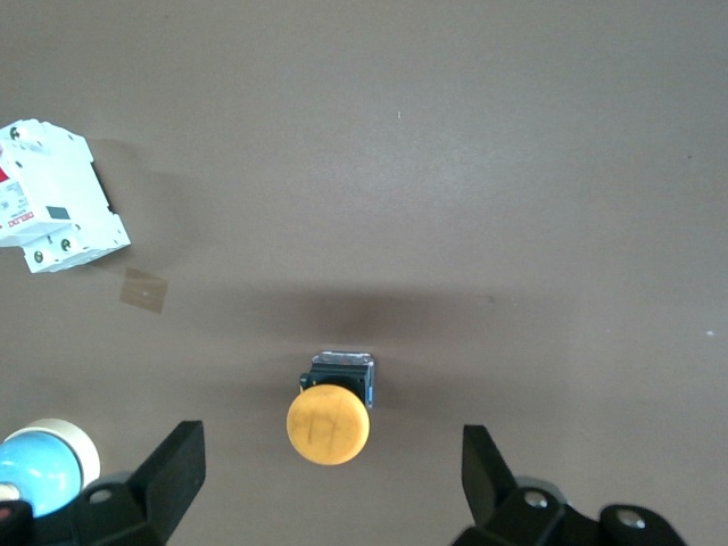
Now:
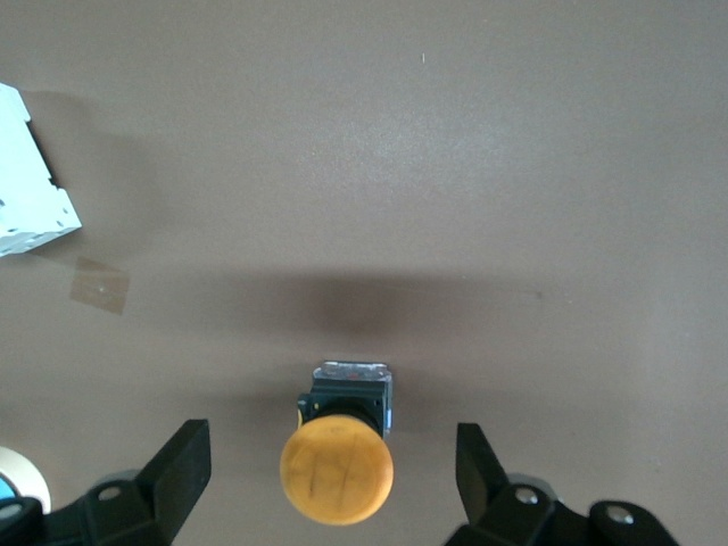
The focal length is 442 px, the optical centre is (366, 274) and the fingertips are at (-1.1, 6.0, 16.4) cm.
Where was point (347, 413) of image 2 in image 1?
[336, 384]
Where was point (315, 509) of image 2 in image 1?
[312, 451]
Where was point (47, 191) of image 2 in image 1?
[105, 216]
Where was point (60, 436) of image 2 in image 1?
[109, 412]
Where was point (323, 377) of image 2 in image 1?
[320, 362]
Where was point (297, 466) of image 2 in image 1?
[299, 420]
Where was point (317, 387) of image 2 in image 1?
[315, 368]
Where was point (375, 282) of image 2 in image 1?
[362, 289]
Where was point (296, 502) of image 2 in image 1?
[298, 447]
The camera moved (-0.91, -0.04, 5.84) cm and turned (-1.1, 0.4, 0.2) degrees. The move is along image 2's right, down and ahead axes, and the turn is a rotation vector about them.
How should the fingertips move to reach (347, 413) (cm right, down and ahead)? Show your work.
Match in image 1: (336, 384)
Lens distortion: small
Without the rotation = (336, 384) rotated by (1.1, -0.4, -0.2) degrees = (333, 375)
Disparity in y = 375 - 413 = -38 px
Pixels from centre = 375 - 274 = 101 px
Depth = (focal length * move down - pixels from centre * move ahead) / disparity = (442 * (-0.04) - 101 * 5.84) / (-38) = (-17.68 - 589.84) / (-38) = -607.52 / (-38) = 16.0 cm
Right of the camera = (x - centre x) * depth / focal length = (347 - 366) * 16.0 / 442 = -0.7 cm
Down from the camera = (y - centre y) * depth / focal length = (413 - 274) * 16.0 / 442 = 5.0 cm
From the fingertips = (right, down, depth) - fingertips = (-0.7, 5.0, 16.0) - (-1.1, 6.0, 16.4) = (0.4, -1.0, -0.4) cm
Between the fingers? yes
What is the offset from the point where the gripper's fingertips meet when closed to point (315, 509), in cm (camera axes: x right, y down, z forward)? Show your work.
Match in image 1: (312, 451)
Lens distortion: small
Without the rotation = (312, 451) rotated by (1.1, -0.4, -0.2) degrees = (310, 442)
Disparity in y = 442 - 509 = -67 px
Pixels from centre = 442 - 274 = 168 px
Depth = (focal length * move down - pixels from centre * move ahead) / disparity = (442 * (-0.04) - 168 * 5.84) / (-67) = (-17.68 - 981.12) / (-67) = -998.8 / (-67) = 14.9 cm
Right of the camera = (x - centre x) * depth / focal length = (315 - 366) * 14.9 / 442 = -1.7 cm
Down from the camera = (y - centre y) * depth / focal length = (509 - 274) * 14.9 / 442 = 7.9 cm
From the fingertips = (right, down, depth) - fingertips = (-1.7, 7.9, 14.9) - (-1.1, 6.0, 16.4) = (-0.6, 1.9, -1.5) cm
Between the fingers? no
